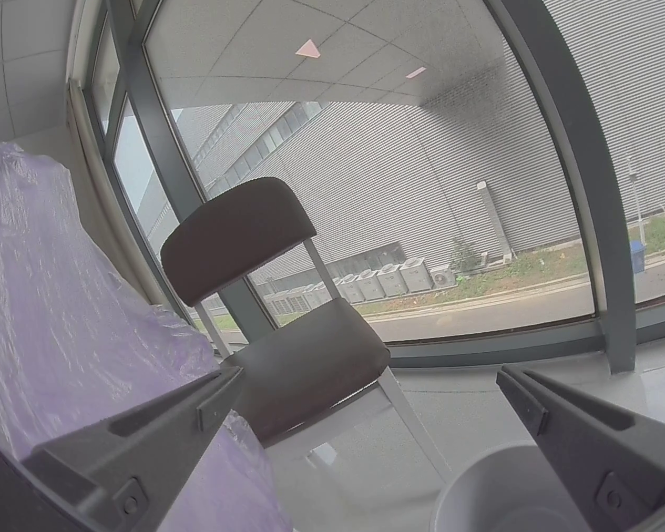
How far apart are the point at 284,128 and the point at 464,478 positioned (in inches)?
40.87

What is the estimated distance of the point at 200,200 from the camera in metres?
1.304

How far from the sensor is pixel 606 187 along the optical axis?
31.6cm

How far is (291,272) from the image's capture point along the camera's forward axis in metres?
1.220

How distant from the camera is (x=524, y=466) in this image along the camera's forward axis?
309 millimetres

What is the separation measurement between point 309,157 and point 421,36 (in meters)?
0.512

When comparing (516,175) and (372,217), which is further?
(372,217)

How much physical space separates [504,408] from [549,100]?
723mm

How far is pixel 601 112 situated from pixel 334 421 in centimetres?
78.3

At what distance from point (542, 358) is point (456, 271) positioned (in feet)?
1.201

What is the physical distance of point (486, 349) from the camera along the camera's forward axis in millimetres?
733

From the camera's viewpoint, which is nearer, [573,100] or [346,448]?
[573,100]

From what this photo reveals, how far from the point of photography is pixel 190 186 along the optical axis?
4.196ft

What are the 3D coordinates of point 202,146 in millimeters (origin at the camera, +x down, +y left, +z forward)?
(-565, 653, 1213)

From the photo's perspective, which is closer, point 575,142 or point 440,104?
point 575,142

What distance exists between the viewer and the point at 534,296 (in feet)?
2.115

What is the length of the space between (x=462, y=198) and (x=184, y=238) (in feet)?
2.387

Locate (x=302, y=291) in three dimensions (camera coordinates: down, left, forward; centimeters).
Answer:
(11.5, 13.9, 124.1)

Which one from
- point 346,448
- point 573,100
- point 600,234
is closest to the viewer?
point 573,100

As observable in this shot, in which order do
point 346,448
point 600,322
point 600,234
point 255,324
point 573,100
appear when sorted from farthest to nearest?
point 255,324
point 346,448
point 600,322
point 600,234
point 573,100

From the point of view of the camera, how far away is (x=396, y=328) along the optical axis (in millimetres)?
1012

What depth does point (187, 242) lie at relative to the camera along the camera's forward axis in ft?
2.152

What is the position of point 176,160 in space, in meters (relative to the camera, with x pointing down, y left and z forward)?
(-0.514, 0.811, 1.246)
